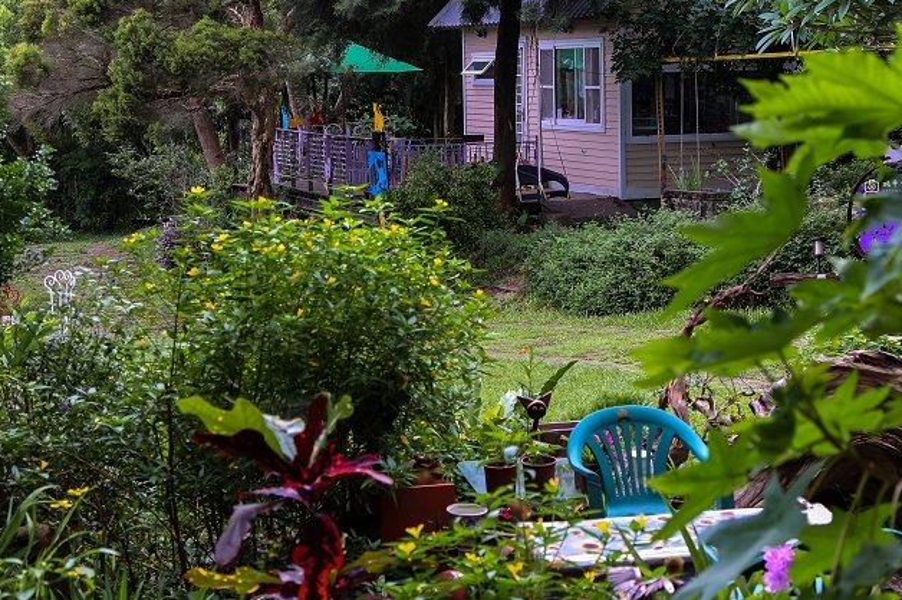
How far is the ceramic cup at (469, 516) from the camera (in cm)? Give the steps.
Endpoints: (446, 508), (487, 515)
Physical size ~ 13.3 cm
Size in pixels = sqrt((487 - 446)**2 + (515 - 508)**2) = 42 px
Focal length ~ 1150 px
Depth = focal length * physical size / size in pixels = 1150 * 13.3 / 42 = 364.2 cm
